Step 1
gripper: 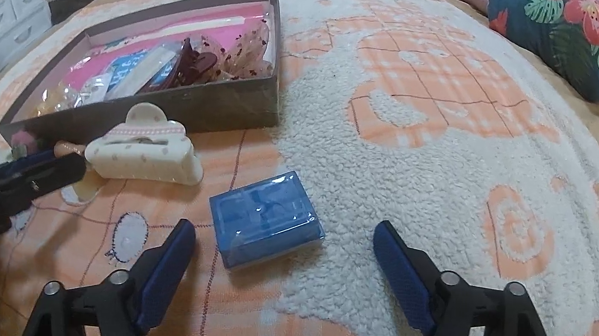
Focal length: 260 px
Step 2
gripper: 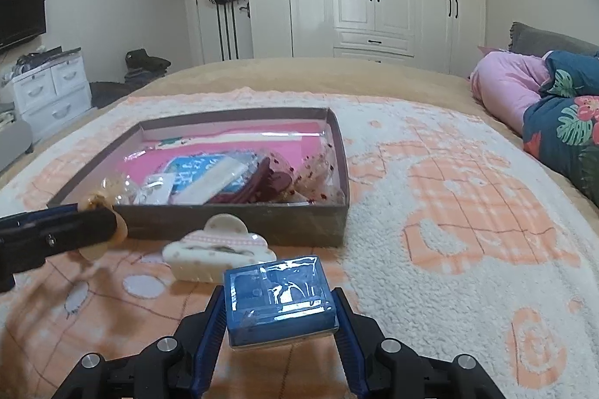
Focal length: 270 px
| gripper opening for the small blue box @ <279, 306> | 4.0 centimetres |
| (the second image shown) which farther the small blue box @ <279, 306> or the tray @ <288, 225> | the tray |
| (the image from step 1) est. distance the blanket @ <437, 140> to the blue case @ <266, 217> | 12.6 centimetres |
